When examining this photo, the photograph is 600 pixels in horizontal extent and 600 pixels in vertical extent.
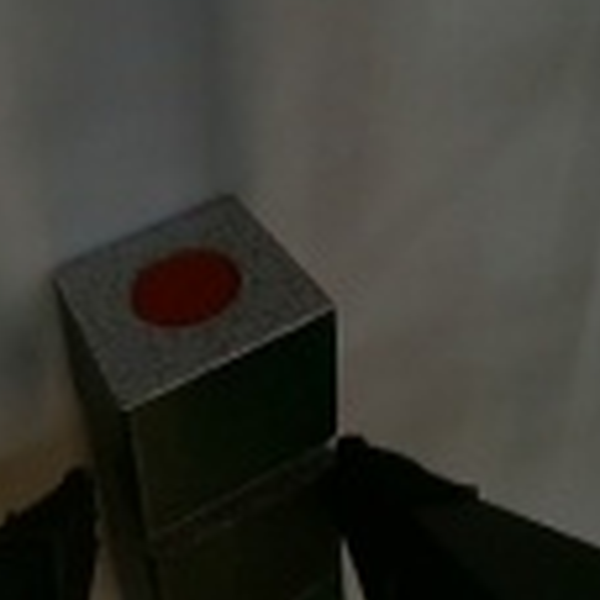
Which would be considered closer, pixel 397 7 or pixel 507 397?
pixel 397 7

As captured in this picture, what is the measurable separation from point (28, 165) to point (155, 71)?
0.020 metres

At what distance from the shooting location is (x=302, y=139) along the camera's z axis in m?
0.127

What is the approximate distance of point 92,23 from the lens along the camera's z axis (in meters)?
0.106

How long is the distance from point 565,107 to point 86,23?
85 millimetres

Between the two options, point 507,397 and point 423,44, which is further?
point 507,397

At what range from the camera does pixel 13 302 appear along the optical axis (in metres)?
0.115

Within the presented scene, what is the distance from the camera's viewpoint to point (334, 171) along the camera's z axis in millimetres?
132

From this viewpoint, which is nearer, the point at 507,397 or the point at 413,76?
the point at 413,76

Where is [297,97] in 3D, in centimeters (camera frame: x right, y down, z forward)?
(-0.1, -2.2, 12.4)

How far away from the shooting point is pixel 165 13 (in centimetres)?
11.1

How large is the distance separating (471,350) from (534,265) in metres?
0.016

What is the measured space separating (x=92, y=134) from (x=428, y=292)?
66mm

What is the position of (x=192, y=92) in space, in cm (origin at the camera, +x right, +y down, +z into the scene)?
(-1.5, -2.2, 11.6)

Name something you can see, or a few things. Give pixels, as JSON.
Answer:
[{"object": "roll", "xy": [197, 476]}]

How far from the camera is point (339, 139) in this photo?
131 mm

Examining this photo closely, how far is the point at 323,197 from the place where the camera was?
133 mm

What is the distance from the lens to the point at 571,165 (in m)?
0.156
